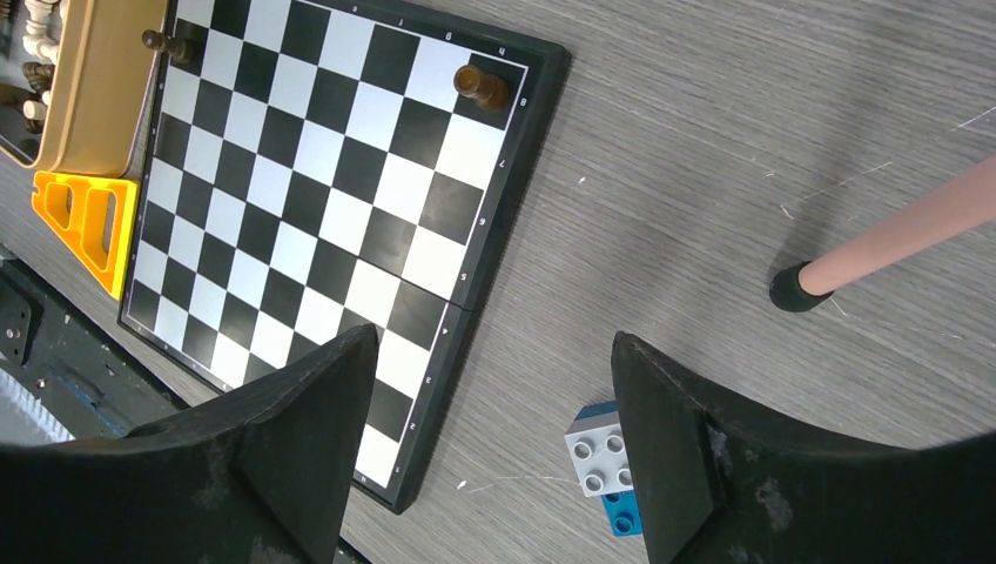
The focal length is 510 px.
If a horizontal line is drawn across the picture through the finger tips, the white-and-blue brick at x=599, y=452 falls below it.
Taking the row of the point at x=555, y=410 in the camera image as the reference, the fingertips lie above it.
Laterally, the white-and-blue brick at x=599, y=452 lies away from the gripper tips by 1.9 inches to the right.
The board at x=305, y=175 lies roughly 8.5 inches from the fingertips.
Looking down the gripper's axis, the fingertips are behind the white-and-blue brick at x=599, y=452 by 0.3 inches.
